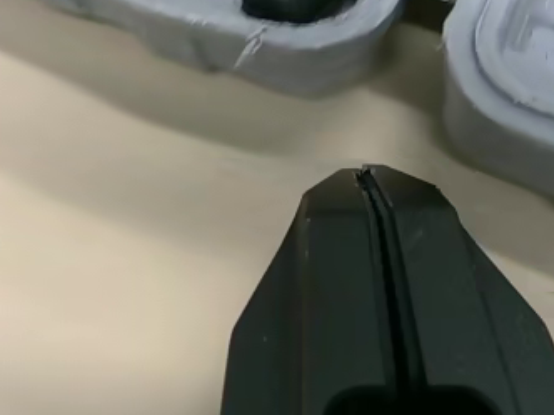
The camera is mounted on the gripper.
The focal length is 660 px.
what depth is the spot at pixel 60,377 at

9.3 centimeters.

what depth is the spot at pixel 494,94 at

8.6 centimeters.

what depth is the spot at pixel 90,230 at

10.1 centimeters.

what depth is the spot at pixel 469,44 at

9.0 centimeters.

what depth is the spot at pixel 518,99 at

8.4 centimeters.

what depth is the spot at pixel 483,75 at

8.7 centimeters.

Let me know the depth of the spot at pixel 189,247.

9.8 centimeters.

